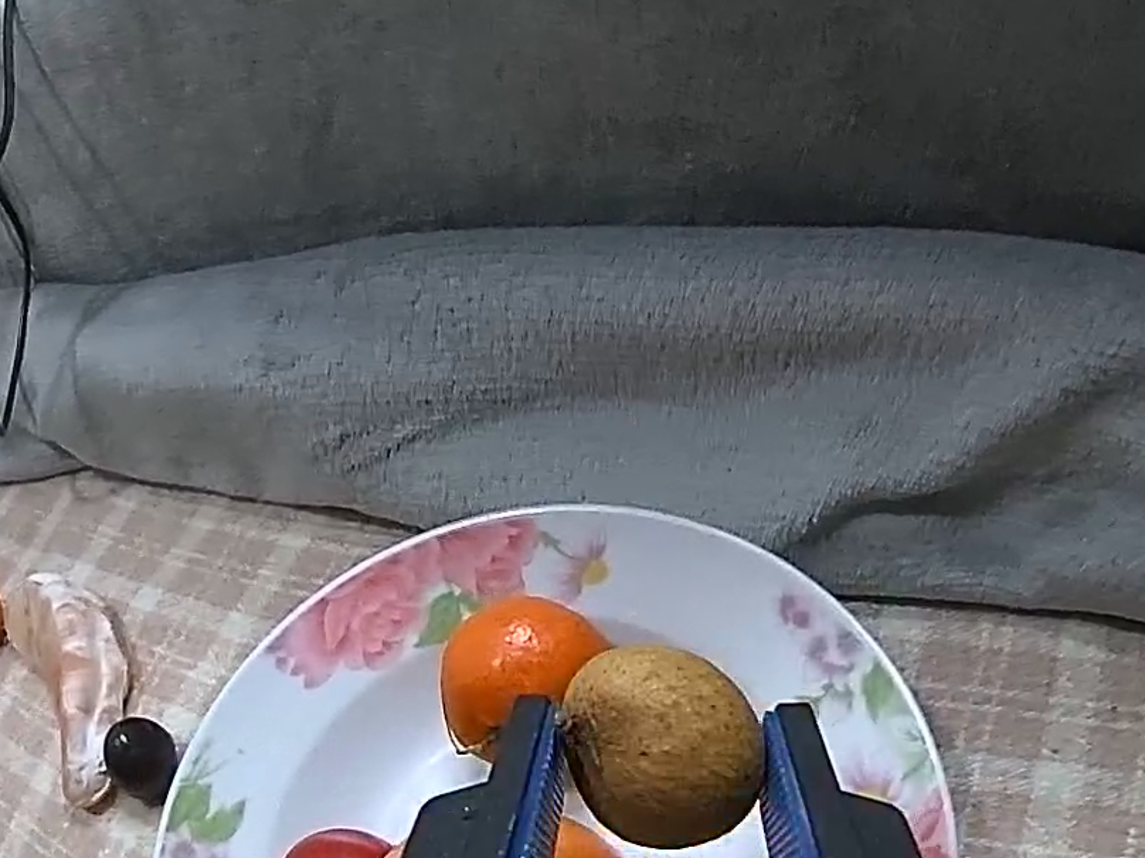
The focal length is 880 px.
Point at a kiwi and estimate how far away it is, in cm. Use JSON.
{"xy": [662, 739], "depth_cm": 11.1}
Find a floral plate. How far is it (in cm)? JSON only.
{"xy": [325, 727], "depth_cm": 20.7}
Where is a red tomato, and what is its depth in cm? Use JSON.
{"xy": [332, 854], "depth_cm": 17.2}
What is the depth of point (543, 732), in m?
0.11
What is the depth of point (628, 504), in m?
0.23
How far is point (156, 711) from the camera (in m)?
0.25
